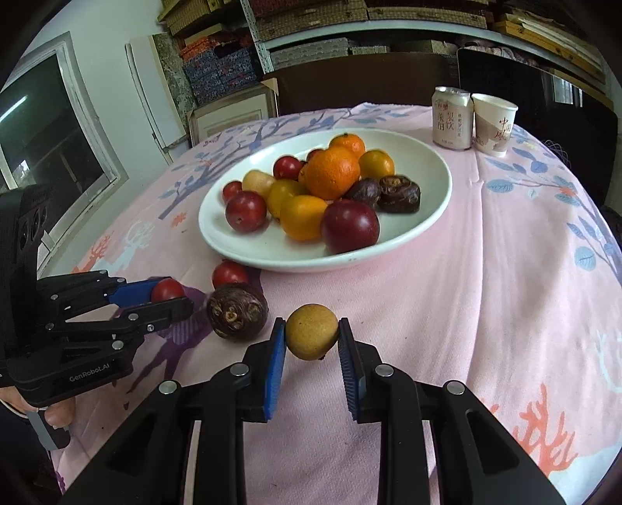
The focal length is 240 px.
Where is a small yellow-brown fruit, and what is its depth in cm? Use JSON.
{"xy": [311, 337], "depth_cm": 10.4}
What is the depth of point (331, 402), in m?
0.12
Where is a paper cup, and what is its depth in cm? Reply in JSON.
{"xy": [496, 124], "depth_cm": 20.9}
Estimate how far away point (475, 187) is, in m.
0.21
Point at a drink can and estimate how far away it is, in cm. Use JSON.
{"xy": [453, 118], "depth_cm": 24.2}
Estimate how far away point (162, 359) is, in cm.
16.1
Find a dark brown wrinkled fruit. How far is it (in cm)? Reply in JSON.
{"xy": [237, 309], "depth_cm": 14.6}
